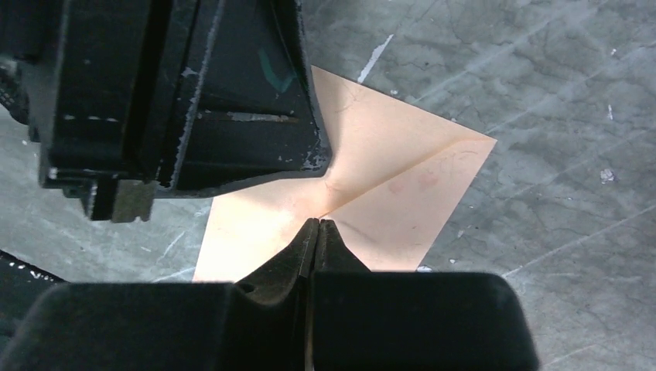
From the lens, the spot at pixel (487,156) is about 15.2 centimeters away.
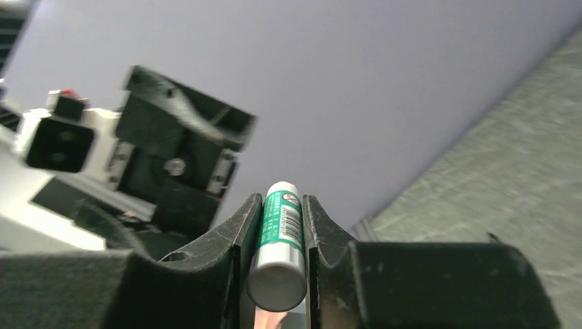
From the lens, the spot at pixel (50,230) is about 262.2 centimeters away.
